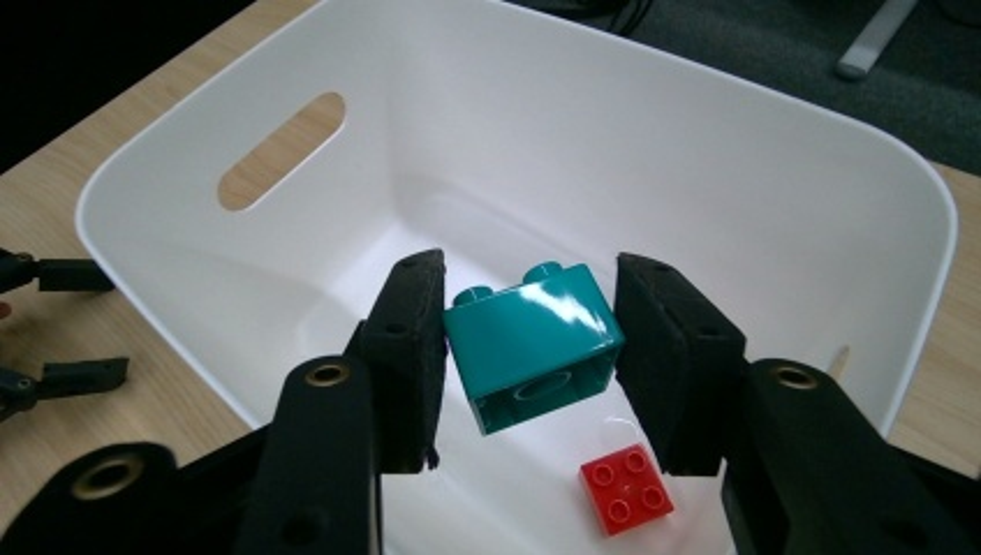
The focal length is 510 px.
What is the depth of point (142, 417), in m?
0.30
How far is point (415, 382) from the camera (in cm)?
7.5
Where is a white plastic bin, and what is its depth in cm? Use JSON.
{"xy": [540, 144], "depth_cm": 26.4}
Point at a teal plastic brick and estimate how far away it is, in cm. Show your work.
Position in the image: (533, 334)
Edge pixels: (459, 368), (611, 314)
Size in the image = sqrt((611 - 459)^2 + (368 - 314)^2) = 161 px
Physical size: about 3.0 cm
Depth = focal length * physical size / size in the image = 510 * 3.0 / 161 = 9.5 cm
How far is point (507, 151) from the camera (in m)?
0.28
